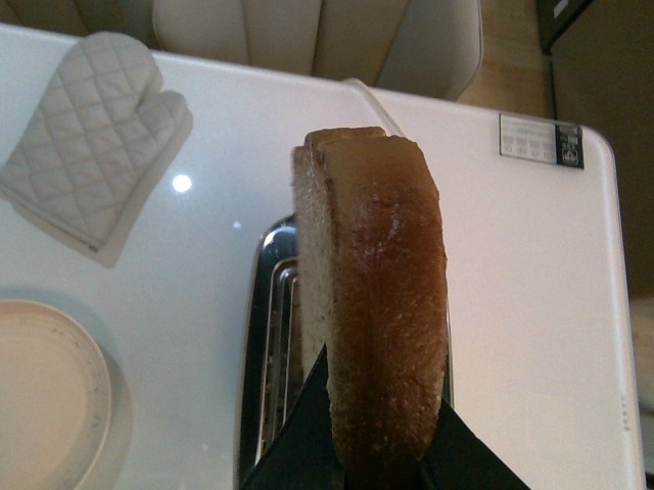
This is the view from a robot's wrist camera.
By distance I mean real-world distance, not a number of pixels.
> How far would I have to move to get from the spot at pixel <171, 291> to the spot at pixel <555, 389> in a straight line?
approximately 0.496 meters
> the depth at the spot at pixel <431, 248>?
approximately 0.062 meters
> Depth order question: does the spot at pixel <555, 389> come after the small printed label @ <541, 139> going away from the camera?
no
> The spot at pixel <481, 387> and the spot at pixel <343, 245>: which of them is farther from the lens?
the spot at pixel <481, 387>
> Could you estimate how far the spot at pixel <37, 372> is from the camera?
approximately 0.433 meters
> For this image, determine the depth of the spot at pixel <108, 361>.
approximately 0.453 meters
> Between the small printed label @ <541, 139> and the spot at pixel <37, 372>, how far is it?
approximately 0.725 meters
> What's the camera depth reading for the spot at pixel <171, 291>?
approximately 0.485 meters
